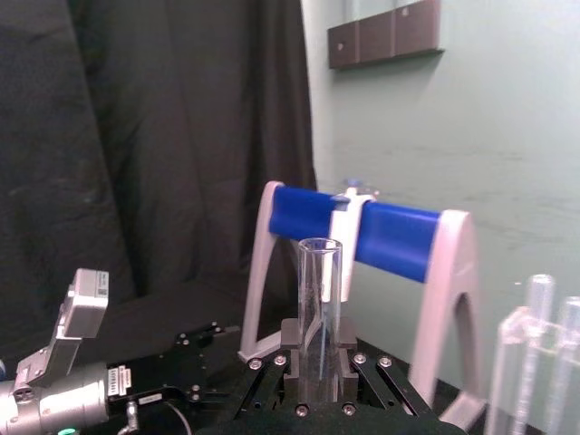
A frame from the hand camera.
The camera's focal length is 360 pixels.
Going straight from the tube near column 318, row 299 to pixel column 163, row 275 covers 745mm.
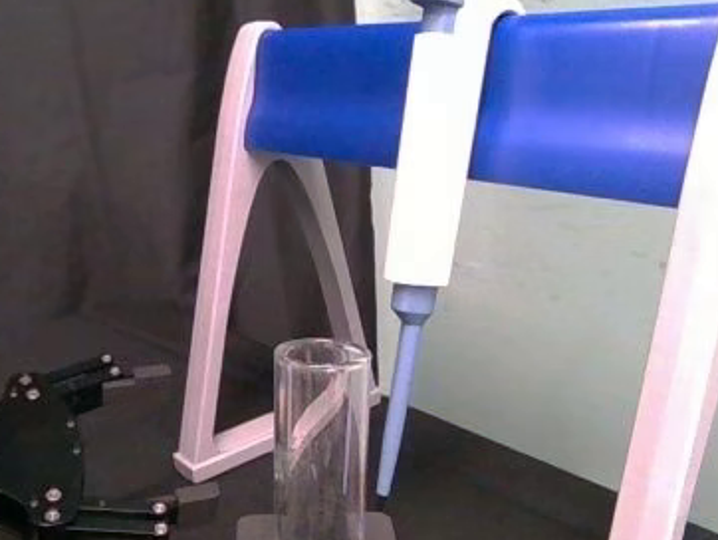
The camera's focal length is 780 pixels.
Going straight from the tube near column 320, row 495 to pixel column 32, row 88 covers 660mm.
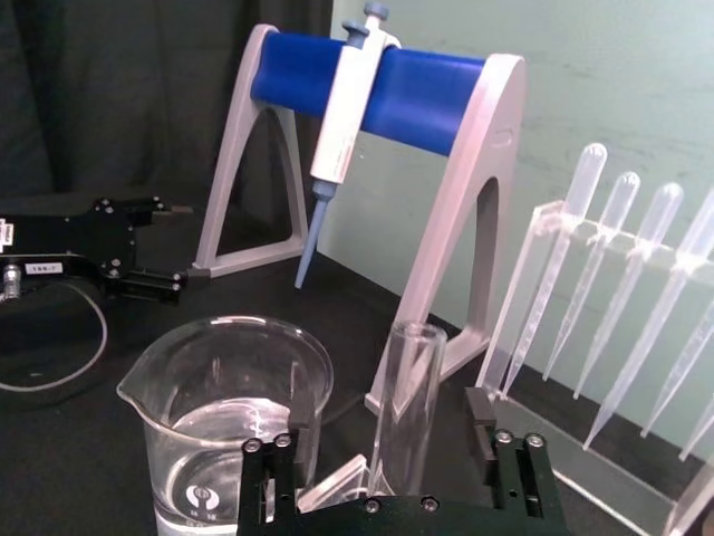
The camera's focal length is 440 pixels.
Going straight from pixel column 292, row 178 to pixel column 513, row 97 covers 319mm.
